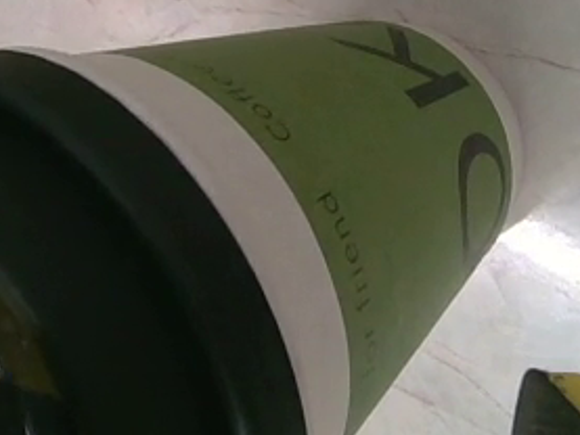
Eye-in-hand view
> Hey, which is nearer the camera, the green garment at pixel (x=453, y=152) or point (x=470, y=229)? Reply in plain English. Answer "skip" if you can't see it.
skip
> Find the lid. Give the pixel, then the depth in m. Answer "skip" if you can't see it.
(x=74, y=335), 0.090m
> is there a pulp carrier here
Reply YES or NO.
NO
